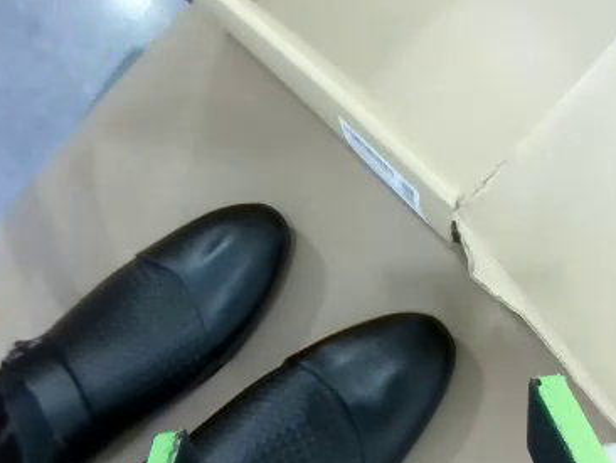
1. How far from the camera would you say pixel [164, 159] is?
A. 107 millimeters B. 254 millimeters C. 392 millimeters D. 165 millimeters
C. 392 millimeters
2. Estimate how far the shoes near [362, 462] lies from pixel [111, 61] in the physical scene.
A. 1442 millimeters B. 2969 millimeters
A. 1442 millimeters
3. need distance pixel [164, 159] to pixel [372, 401]
A. 110 millimeters B. 59 millimeters C. 207 millimeters D. 387 millimeters
C. 207 millimeters
4. I'd like to know the distance between pixel [231, 276] and pixel [394, 292].
A. 56 millimeters B. 93 millimeters
B. 93 millimeters
5. What's the distance to the shoes near [362, 462] from the camera position?
A. 295 millimeters B. 606 millimeters C. 144 millimeters
A. 295 millimeters
6. I wonder if pixel [2, 142] is further away from the camera than pixel [372, 401].
A. Yes B. No
A. Yes
7. Determine whether pixel [394, 292] is positioned at a distance of less than 800 millimeters from the camera.
A. No B. Yes
B. Yes
